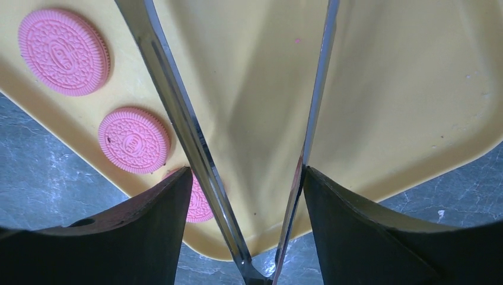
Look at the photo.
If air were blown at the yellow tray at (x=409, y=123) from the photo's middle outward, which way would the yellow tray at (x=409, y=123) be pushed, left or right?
Right
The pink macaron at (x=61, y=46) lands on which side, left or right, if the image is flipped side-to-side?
Right
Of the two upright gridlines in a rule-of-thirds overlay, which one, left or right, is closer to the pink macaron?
Left
